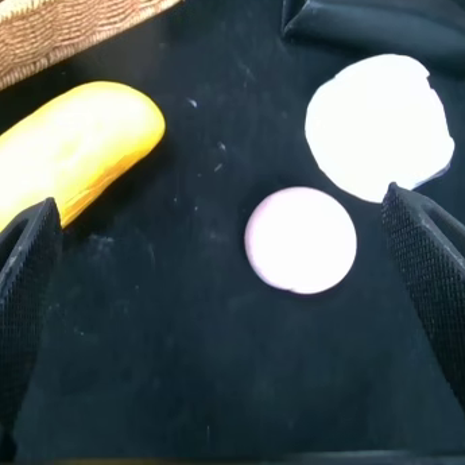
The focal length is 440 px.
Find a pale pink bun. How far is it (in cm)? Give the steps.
Location: (301, 239)
Endpoints: (244, 241), (356, 241)
Apparent size = 356 - 244 = 112 px
Real size ≈ 7.0 cm
Distance = focal length · real size / apparent size = 440 · 7.0 / 112 = 27.5 cm
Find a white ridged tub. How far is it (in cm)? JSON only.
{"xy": [380, 126], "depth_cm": 30.3}
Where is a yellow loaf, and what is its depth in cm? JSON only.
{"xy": [62, 152], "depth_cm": 22.5}
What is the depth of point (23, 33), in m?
0.241
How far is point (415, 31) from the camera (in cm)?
33.6
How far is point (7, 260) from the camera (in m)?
0.098
